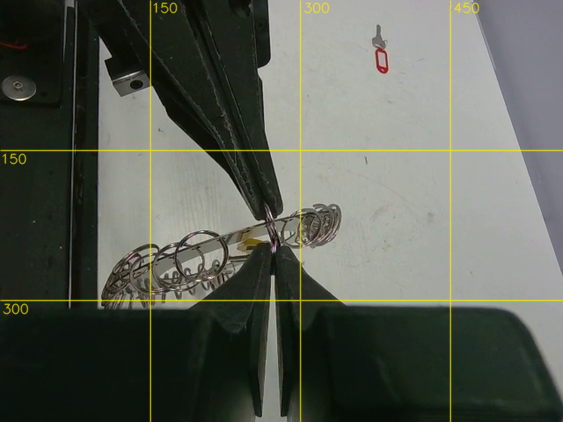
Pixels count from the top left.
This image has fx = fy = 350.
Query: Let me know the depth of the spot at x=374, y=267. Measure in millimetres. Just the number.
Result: 451
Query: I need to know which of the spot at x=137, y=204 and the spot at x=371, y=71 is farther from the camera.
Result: spot at x=371, y=71
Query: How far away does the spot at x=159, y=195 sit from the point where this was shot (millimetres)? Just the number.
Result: 380
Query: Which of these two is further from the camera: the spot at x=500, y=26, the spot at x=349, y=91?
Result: spot at x=500, y=26
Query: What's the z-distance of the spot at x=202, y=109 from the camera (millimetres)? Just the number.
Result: 123
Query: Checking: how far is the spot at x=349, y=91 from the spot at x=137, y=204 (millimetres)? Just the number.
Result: 349
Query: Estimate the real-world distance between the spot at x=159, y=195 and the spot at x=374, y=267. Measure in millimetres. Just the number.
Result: 279
